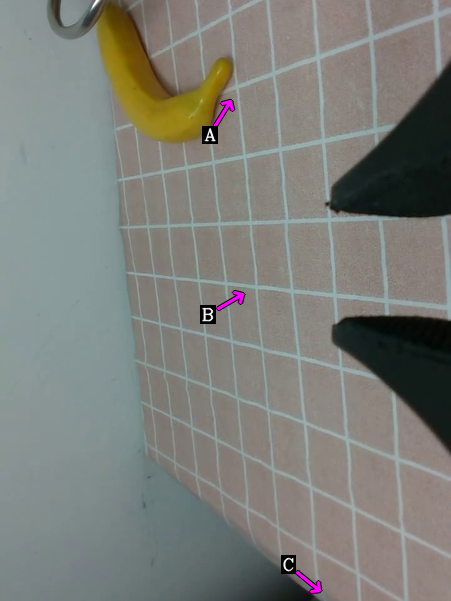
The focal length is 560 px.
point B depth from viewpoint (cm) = 41.1
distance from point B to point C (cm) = 21.2
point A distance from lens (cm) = 38.0
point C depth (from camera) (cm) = 40.0
